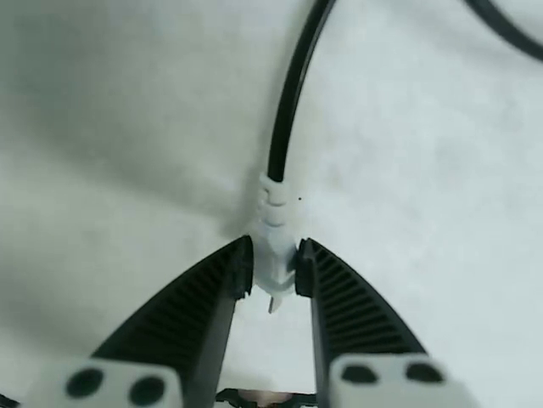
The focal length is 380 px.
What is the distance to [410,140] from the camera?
0.106 meters

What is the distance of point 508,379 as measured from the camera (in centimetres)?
19.5

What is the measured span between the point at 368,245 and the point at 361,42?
6.9 centimetres

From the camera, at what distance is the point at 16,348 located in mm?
192

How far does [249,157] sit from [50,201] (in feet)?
0.226

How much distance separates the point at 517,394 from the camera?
0.208 meters

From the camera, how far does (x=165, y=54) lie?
0.298 feet

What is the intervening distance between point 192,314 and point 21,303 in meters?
0.113

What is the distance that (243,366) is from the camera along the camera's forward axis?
0.197m

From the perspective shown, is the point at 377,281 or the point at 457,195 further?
the point at 377,281

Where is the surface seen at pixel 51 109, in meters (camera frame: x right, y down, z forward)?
(-0.060, -0.025, 0.101)

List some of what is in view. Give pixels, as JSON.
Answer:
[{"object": "glossy black cable", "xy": [293, 93]}, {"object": "white two-prong plug", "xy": [274, 222]}]

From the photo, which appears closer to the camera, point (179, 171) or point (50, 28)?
point (50, 28)

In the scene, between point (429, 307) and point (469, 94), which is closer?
point (469, 94)

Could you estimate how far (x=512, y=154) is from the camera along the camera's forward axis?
0.356ft

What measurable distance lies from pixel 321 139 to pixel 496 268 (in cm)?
8.5

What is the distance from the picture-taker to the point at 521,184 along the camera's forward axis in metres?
0.115

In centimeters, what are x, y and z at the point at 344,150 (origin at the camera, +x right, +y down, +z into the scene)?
(1.9, -1.5, 10.9)
